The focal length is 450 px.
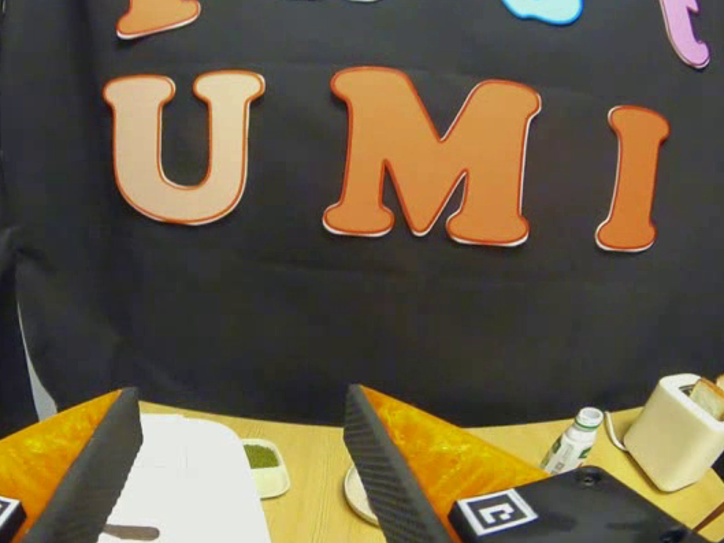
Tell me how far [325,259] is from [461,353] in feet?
1.054

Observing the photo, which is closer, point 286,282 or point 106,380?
point 286,282

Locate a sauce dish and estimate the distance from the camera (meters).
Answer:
(264, 465), 0.631 meters

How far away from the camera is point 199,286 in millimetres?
798

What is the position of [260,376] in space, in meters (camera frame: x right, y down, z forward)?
(-0.191, 0.242, 0.836)

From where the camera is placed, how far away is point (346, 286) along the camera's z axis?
767mm

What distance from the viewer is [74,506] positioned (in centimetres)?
7.2

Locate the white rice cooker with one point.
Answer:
(174,531)

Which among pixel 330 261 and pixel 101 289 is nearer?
pixel 330 261

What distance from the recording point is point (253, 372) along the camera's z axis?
2.739 ft

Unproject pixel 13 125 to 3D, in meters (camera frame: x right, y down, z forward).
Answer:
(-0.767, -0.366, 0.696)

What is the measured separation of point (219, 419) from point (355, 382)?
10.65 inches

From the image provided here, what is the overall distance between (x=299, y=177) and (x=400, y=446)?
2.152 ft

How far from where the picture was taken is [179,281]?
0.801 metres

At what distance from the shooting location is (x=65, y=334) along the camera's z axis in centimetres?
88.7

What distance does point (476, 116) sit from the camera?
26.21 inches

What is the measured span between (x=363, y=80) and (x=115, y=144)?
0.507 metres

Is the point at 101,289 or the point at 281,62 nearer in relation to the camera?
the point at 281,62

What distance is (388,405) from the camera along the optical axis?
0.140 meters
